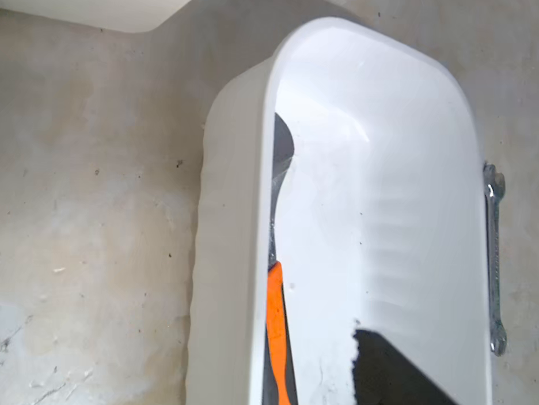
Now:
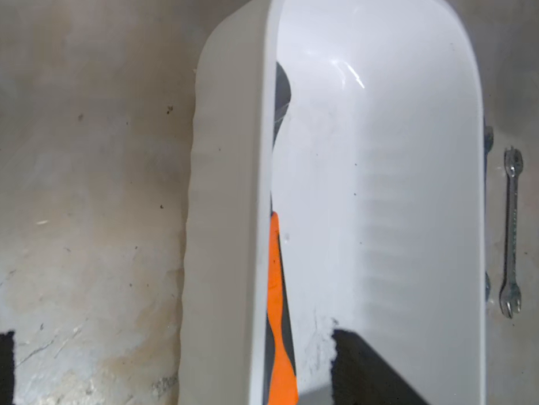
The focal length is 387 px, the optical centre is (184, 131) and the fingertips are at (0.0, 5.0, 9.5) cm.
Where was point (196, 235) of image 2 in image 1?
[201, 282]
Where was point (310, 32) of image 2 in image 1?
[315, 91]
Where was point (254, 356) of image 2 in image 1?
[251, 392]
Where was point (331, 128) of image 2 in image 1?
[336, 179]
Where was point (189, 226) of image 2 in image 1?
[196, 274]
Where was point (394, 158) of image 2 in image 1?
[399, 209]
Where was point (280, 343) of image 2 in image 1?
[283, 392]
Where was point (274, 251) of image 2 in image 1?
[277, 299]
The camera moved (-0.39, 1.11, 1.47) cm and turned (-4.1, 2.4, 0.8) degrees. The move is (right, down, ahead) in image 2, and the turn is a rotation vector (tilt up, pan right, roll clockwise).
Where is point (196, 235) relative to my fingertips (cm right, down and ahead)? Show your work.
Match in image 1: (201, 282)
Lens distortion: small, but non-square pixels can throw off triangulation
Estimated depth ~ 17.2 cm
Right of the camera ~ 0.5 cm
Down from the camera ~ 4.3 cm
From the fingertips = (right, down, depth) - fingertips = (0.5, 4.3, 17.2) - (0.0, 5.0, 9.5) = (0.5, -0.7, 7.7) cm
Between the fingers? no
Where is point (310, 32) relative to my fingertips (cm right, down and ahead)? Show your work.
Match in image 1: (315, 91)
Lens distortion: small, but non-square pixels can throw off triangulation
Estimated depth ~ 21.3 cm
Right of the camera ~ 7.0 cm
Down from the camera ~ -5.1 cm
From the fingertips = (right, down, depth) - fingertips = (7.0, -5.1, 21.3) - (0.0, 5.0, 9.5) = (7.0, -10.1, 11.8) cm
Between the fingers? no
